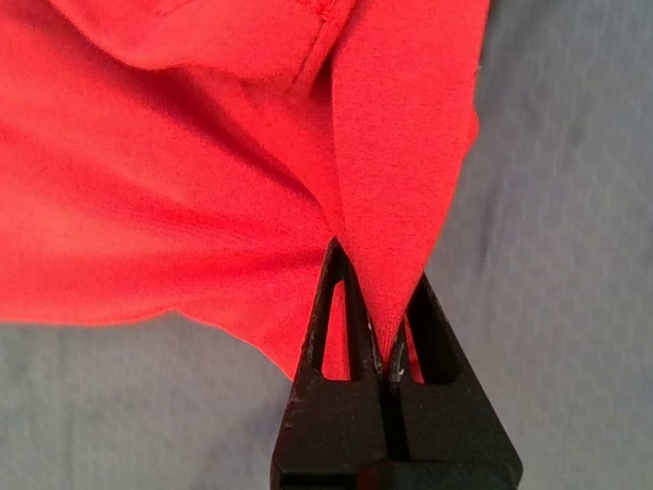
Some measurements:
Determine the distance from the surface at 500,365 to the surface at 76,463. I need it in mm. About 181 mm
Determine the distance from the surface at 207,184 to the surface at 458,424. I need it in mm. About 93 mm
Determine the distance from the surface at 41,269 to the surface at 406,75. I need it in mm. About 132 mm
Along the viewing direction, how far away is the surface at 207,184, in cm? About 12.9 cm
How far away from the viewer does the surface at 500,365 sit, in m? About 0.154 m
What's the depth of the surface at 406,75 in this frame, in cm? About 10.2 cm
